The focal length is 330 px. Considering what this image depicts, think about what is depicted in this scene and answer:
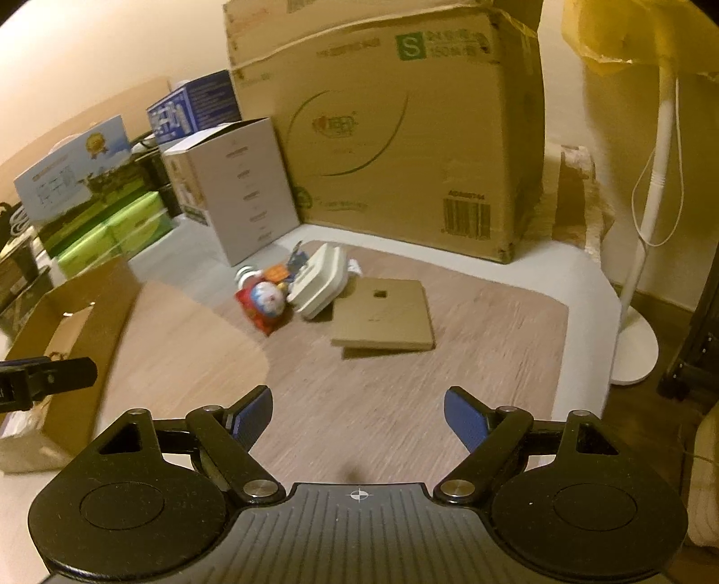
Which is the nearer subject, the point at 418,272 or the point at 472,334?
the point at 472,334

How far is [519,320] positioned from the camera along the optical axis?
282mm

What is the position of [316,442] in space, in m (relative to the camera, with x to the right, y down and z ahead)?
(-0.032, 0.097, 0.233)

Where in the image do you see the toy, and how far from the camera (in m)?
[265,300], 0.317 m

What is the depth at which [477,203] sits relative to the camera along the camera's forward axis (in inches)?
12.54

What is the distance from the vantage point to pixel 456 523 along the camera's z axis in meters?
0.05

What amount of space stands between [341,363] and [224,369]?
116 millimetres

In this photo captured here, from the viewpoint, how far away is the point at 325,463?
0.22 m

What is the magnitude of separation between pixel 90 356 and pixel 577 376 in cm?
49.6

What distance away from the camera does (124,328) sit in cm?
38.6

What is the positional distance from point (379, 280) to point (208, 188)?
250 millimetres

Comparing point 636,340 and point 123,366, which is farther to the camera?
point 636,340

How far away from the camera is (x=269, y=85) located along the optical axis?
0.36 m

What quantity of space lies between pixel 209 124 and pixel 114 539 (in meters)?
0.57

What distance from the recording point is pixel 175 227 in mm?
634

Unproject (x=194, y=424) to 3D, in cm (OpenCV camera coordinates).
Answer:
(-4.5, 3.1, 8.0)

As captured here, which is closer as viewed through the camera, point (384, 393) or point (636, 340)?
point (384, 393)

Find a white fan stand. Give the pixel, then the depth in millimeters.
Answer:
(640, 260), 570 millimeters

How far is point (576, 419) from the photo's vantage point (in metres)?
0.08
